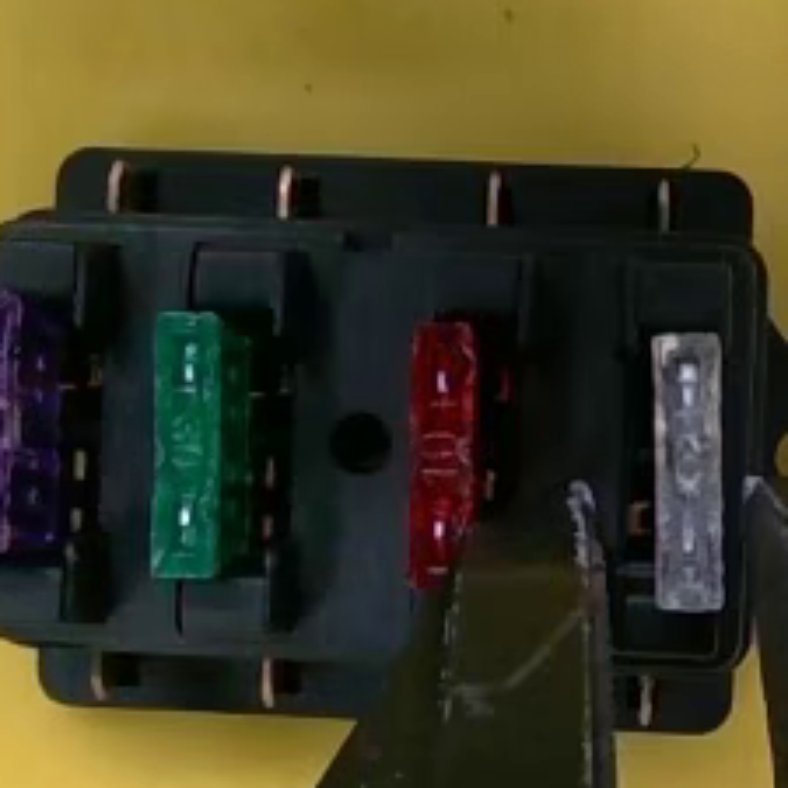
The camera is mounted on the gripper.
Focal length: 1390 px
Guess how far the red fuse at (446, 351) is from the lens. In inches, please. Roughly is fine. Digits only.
4
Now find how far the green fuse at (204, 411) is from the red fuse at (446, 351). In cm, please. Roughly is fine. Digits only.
2
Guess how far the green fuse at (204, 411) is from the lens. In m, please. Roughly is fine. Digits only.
0.11
